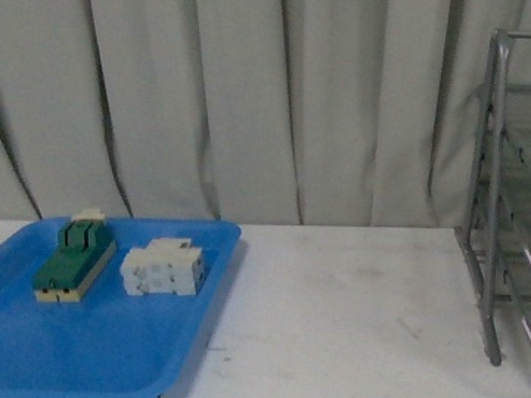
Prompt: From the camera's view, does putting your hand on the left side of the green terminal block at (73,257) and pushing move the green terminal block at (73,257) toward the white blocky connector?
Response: yes

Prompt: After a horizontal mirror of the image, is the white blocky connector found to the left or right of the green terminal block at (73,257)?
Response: left

